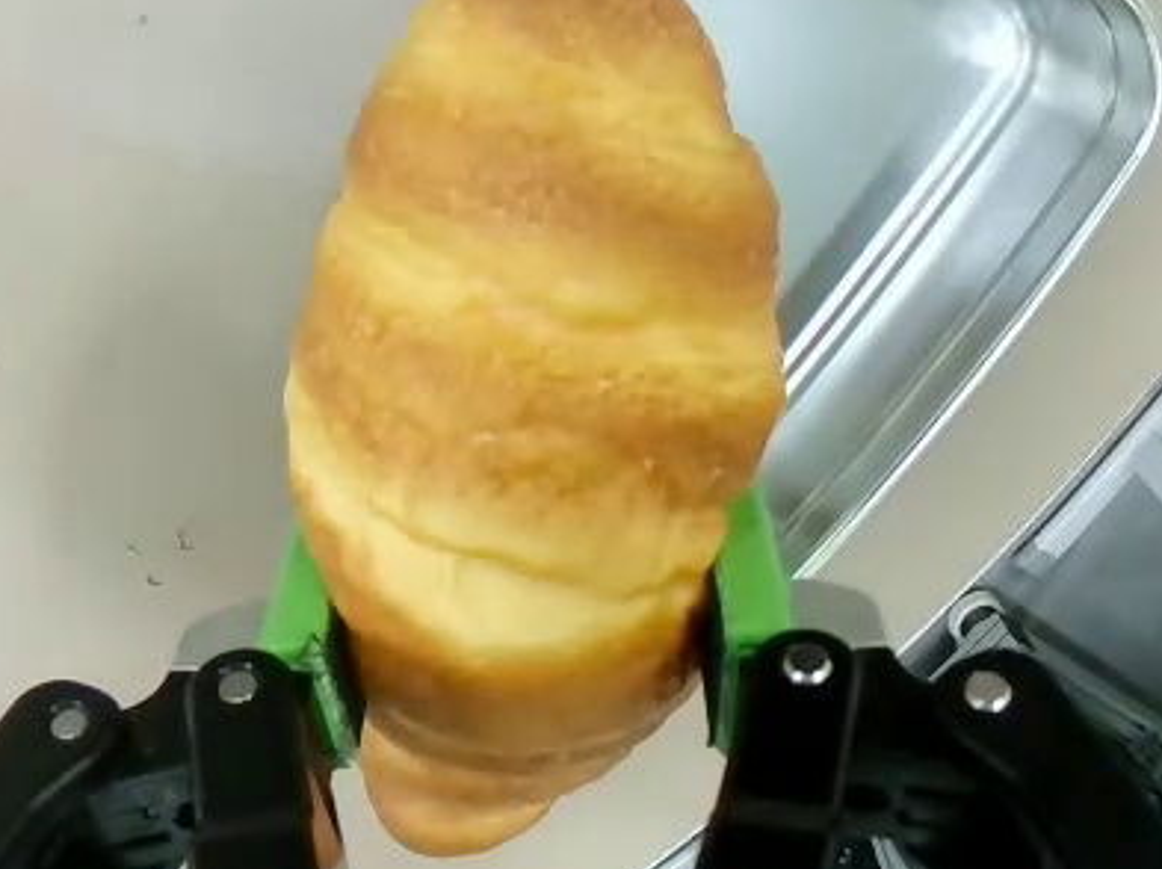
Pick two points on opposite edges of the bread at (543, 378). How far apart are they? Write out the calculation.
True size ≈ 5.5 cm
Endpoints: (288, 378), (785, 378)
Size in pixels = 785 - 288 = 497 px
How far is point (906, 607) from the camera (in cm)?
32.7
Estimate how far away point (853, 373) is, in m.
0.272
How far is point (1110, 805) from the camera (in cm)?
7.7
